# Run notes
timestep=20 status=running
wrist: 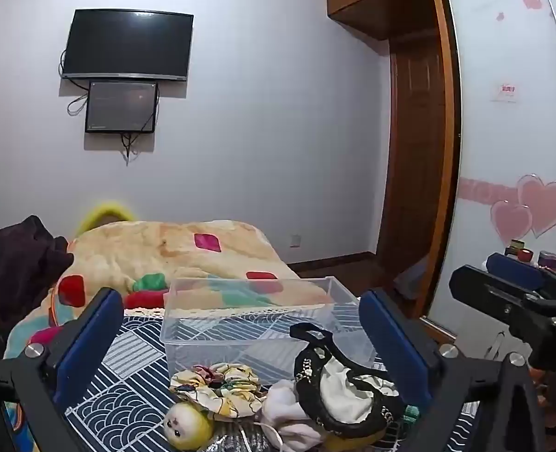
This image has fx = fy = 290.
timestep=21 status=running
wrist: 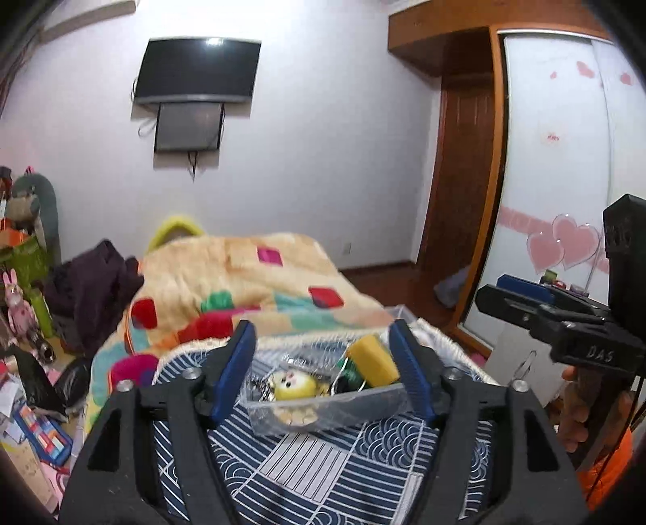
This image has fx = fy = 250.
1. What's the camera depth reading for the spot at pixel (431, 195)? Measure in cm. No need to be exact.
About 216 centimetres
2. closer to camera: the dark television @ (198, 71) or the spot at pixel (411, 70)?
The dark television @ (198, 71)
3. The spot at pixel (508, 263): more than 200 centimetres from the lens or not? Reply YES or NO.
NO
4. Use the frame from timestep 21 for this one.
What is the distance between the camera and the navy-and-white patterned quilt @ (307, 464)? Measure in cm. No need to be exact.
About 19 centimetres
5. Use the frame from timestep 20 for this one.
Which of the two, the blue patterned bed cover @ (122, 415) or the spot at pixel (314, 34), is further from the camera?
The spot at pixel (314, 34)
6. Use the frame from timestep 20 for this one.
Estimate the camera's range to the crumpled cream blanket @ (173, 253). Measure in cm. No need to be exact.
About 78 centimetres
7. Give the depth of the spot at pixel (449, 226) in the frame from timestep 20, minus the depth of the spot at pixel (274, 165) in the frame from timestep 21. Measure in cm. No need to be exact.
-23 centimetres
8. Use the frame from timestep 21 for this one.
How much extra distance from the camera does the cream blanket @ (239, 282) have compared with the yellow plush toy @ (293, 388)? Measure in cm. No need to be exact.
About 42 centimetres
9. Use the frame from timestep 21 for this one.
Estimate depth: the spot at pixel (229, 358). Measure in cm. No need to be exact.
About 9 centimetres
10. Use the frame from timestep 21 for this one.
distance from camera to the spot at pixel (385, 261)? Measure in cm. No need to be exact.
About 233 centimetres
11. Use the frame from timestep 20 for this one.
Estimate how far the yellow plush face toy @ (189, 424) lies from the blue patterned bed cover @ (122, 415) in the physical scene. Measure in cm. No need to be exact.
About 8 centimetres
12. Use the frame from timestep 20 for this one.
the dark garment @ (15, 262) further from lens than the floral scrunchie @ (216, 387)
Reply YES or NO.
YES
